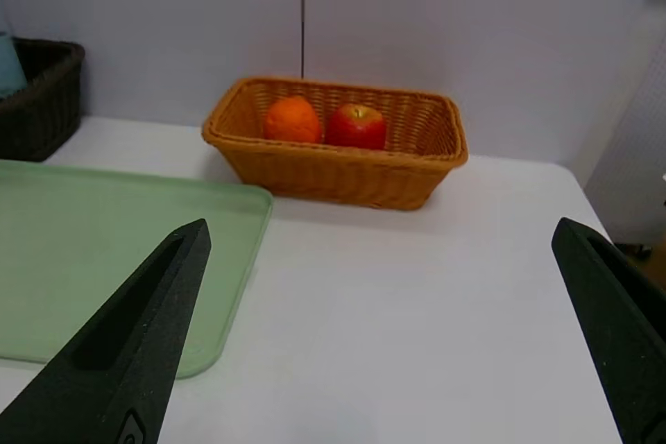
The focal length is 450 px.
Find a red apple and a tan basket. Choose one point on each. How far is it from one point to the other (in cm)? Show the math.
Red apple: at (356, 125), depth ≈ 53.5 cm
Tan basket: at (390, 177), depth ≈ 49.6 cm
Offset in the image plane ≈ 7.7 cm
Depth offset = 53.5 − 49.6 = 3.9 cm
Straight-line distance = √(offset in the image plane² + depth offset²) = √(7.7² + 3.9²) = 8.6 cm
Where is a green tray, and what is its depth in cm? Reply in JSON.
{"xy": [23, 240], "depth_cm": 45.4}
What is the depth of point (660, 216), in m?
1.50
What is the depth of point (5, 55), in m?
0.58
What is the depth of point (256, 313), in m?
0.41
